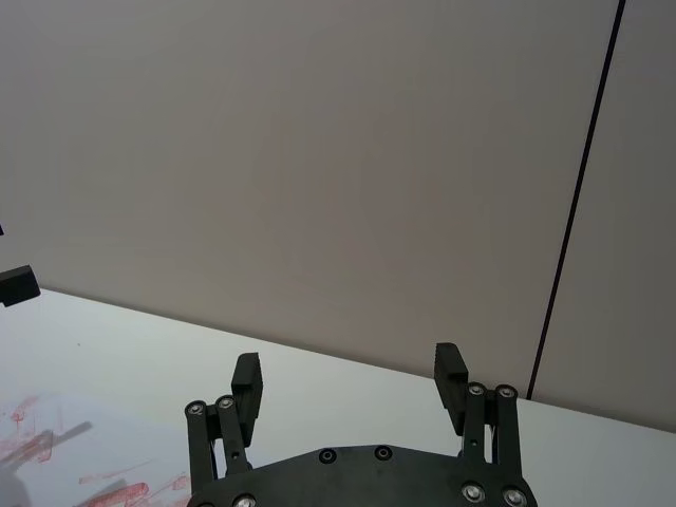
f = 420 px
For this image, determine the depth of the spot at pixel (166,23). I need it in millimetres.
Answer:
About 402 mm.
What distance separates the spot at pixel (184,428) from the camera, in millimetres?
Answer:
About 389 mm.
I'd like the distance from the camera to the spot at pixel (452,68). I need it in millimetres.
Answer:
About 337 mm.
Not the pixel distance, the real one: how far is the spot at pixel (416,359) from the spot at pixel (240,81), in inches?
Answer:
About 13 in.
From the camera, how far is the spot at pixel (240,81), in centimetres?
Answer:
About 40 cm.
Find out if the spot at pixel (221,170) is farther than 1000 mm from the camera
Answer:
No.
